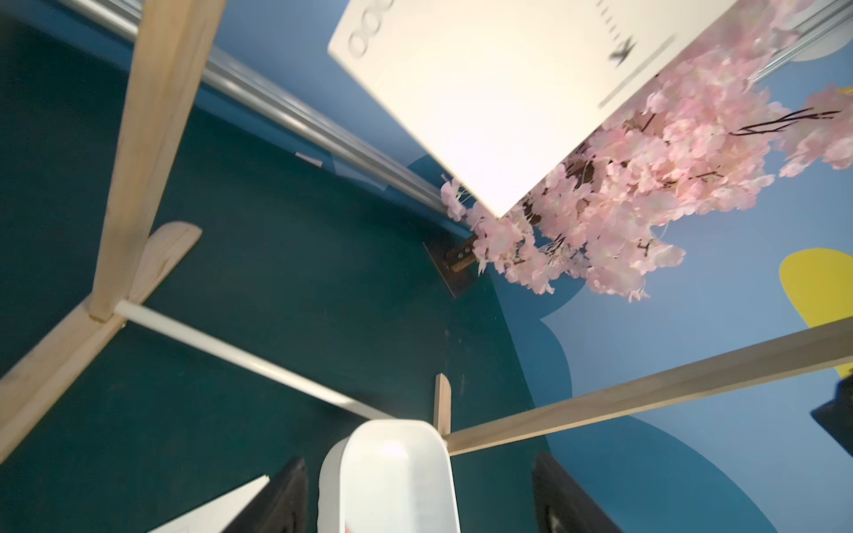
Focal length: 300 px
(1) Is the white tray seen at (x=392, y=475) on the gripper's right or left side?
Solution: left
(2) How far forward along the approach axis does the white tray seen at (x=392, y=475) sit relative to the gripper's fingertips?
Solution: 17.0 cm
